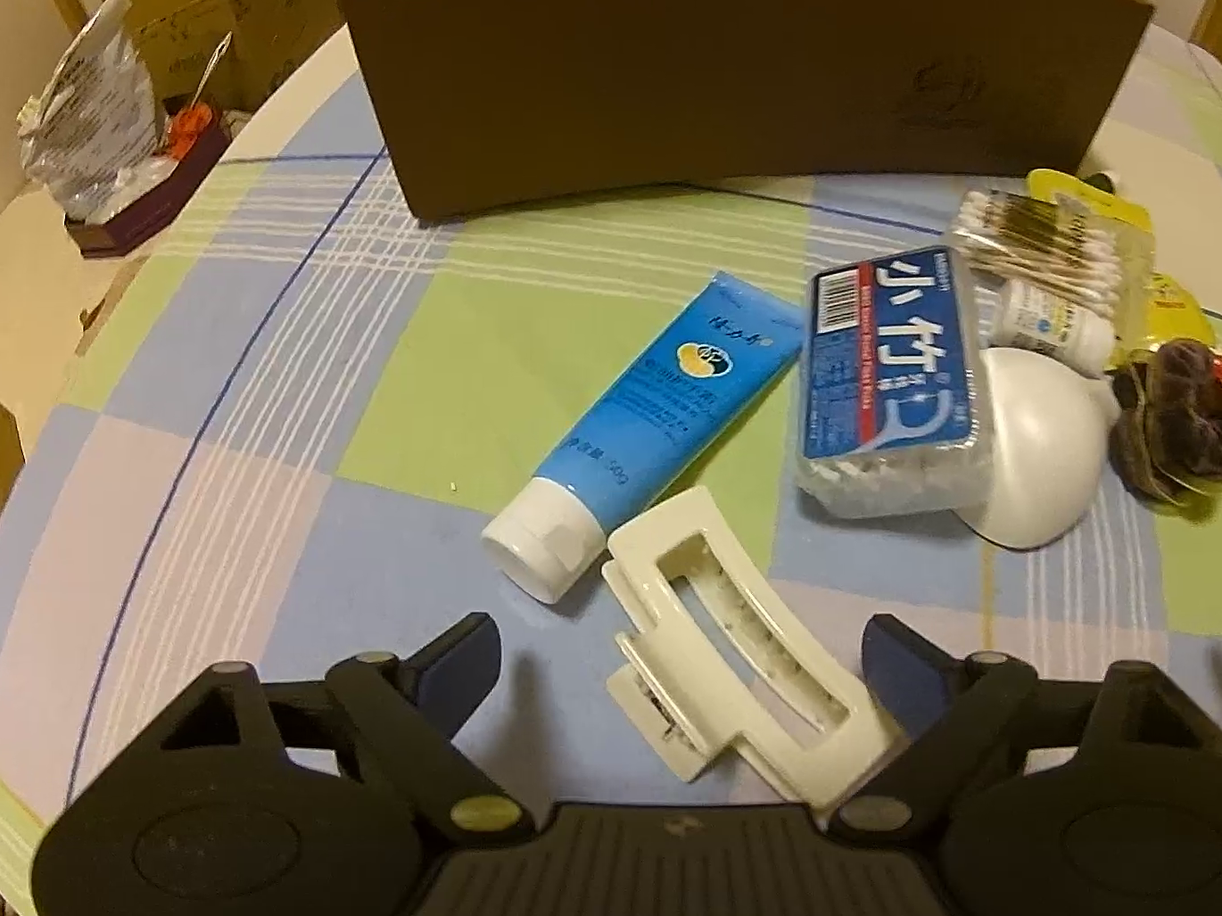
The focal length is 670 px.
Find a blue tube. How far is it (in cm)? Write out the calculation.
Pixel: (659, 420)
Opposite edges: (602, 393), (683, 471)
Size in the image = sqrt((683 - 602)**2 + (471 - 393)**2) = 112 px
Actual size ~ 3.4 cm
Depth = focal length * actual size / size in the image = 670 * 3.4 / 112 = 20.3 cm
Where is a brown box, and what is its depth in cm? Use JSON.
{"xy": [739, 63], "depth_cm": 22.0}
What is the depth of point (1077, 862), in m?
0.046
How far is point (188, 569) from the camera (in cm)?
18.3
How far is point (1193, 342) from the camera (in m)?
0.186
